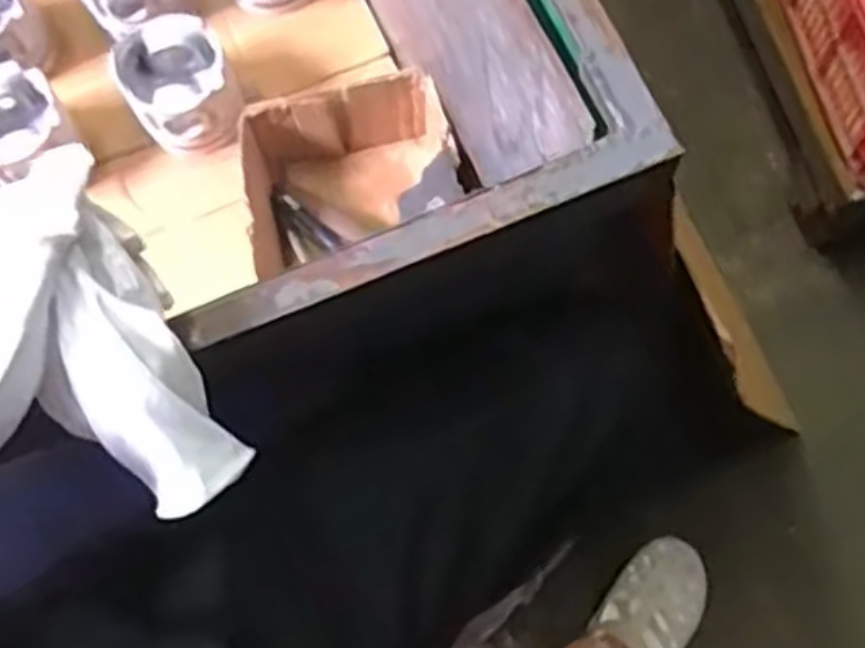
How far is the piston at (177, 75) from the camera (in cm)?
85.3
